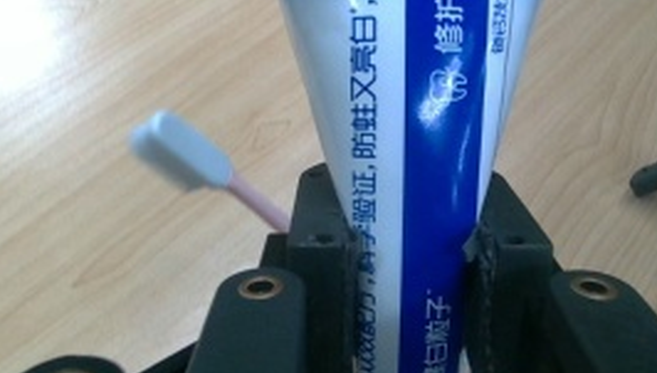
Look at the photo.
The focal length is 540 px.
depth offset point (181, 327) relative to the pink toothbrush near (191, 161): 12 cm.
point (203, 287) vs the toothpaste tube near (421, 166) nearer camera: The toothpaste tube near (421, 166).
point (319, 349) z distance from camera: 8 cm.
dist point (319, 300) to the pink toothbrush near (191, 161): 8 cm.
